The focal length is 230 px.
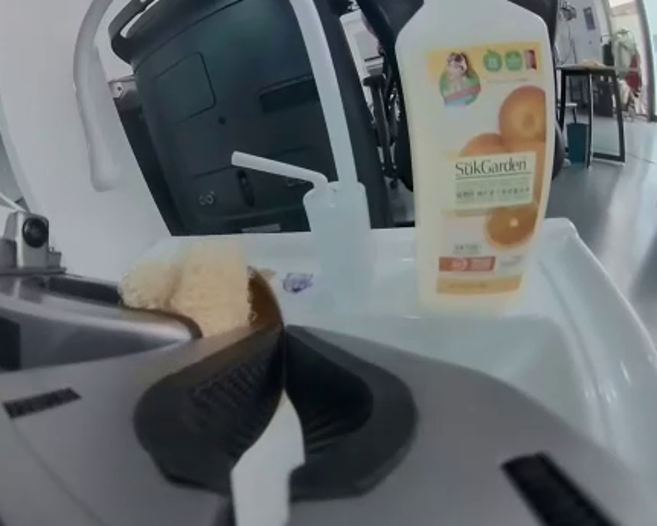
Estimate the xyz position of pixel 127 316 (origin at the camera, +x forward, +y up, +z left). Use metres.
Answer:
(0.060, -0.021, 0.065)

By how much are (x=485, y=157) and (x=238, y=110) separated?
42.1 centimetres

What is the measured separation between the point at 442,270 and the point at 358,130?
1.133 ft

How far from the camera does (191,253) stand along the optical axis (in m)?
0.075

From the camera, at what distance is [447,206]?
14.8 centimetres

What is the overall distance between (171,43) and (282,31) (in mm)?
246

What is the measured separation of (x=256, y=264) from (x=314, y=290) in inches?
4.30

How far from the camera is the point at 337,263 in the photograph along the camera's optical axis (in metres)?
0.219

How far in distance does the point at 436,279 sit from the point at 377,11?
0.554 metres

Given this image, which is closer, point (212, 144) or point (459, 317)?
point (459, 317)

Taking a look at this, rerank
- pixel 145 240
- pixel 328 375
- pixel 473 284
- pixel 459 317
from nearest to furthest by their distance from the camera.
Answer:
1. pixel 328 375
2. pixel 473 284
3. pixel 459 317
4. pixel 145 240

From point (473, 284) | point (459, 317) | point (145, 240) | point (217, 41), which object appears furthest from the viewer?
point (145, 240)

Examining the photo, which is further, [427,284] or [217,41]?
[217,41]

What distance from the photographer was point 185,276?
0.073m

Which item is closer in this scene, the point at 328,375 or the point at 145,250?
the point at 328,375

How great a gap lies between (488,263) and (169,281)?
20.1 cm

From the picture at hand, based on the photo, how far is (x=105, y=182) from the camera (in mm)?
129

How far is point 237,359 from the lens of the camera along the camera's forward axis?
0.077 metres

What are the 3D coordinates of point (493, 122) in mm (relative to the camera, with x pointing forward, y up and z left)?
(106, 74, -99)

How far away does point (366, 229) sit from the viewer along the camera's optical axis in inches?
8.02

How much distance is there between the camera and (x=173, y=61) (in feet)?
0.944

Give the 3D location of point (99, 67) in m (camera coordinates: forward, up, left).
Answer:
(0.227, 0.402, 0.485)

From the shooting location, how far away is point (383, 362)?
79 mm
